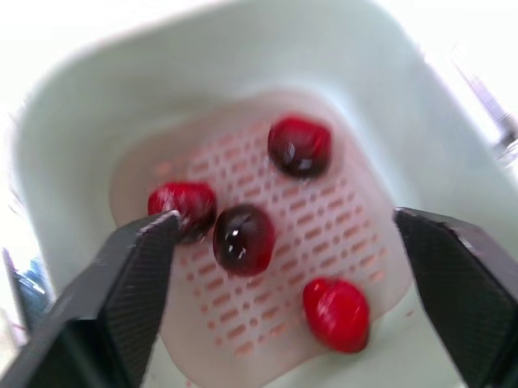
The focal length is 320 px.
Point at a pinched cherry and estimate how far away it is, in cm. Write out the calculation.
Pixel: (244, 242)
Edges: (244, 204), (244, 276)
Size in the image = 276 - 204 = 72 px
Real size ≈ 3.1 cm
Depth = focal length * real size / size in the image = 320 * 3.1 / 72 = 13.8 cm
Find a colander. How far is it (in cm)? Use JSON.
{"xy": [176, 101], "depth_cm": 14.0}
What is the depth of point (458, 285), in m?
0.071
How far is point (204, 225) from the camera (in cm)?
14.3
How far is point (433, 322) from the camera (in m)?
0.082
